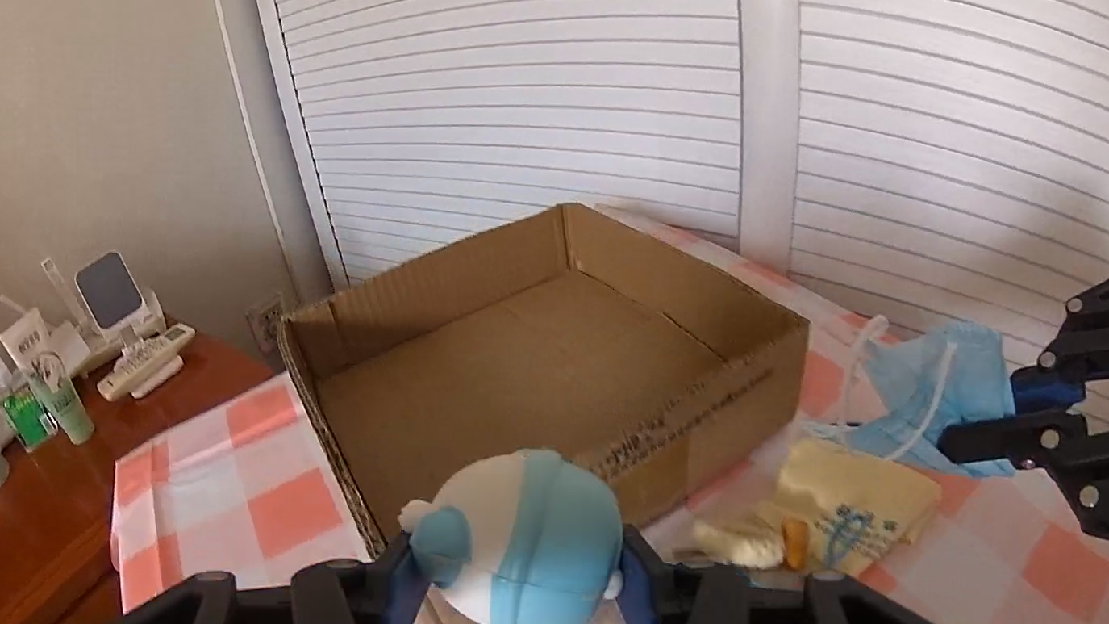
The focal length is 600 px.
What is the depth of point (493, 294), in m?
0.486
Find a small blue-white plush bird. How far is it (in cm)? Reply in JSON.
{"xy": [522, 538], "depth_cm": 12.2}
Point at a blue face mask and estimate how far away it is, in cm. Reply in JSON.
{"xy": [934, 381], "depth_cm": 16.5}
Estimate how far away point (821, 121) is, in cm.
42.0
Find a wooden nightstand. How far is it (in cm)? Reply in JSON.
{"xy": [29, 575], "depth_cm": 39.4}
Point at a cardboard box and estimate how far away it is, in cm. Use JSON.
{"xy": [562, 330], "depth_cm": 44.2}
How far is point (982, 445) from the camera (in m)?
0.165
